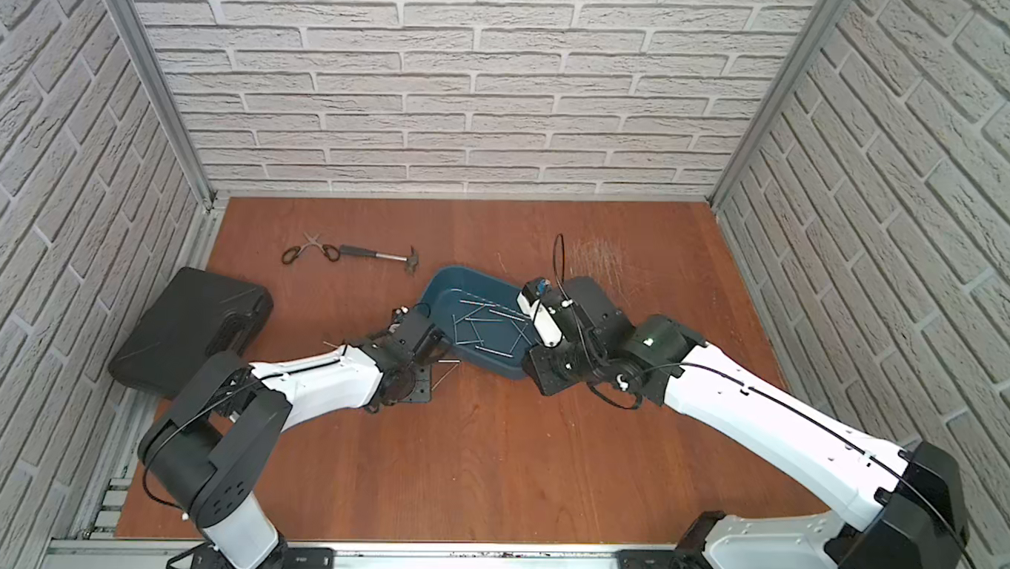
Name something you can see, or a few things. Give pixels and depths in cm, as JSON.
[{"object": "black-handled scissors", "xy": [290, 255], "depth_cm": 112.0}, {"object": "teal plastic storage box", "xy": [486, 320], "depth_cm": 102.2}, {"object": "small black-handled hammer", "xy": [411, 260], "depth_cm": 110.3}, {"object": "black plastic tool case", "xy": [198, 314], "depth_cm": 96.5}]
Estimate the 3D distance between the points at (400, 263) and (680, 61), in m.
0.662
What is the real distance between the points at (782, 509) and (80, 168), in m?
1.198
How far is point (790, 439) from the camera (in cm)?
45.9
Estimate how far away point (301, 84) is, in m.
1.053
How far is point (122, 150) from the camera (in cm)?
94.2
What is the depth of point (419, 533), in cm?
79.7
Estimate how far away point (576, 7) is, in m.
0.932
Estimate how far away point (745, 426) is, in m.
0.485
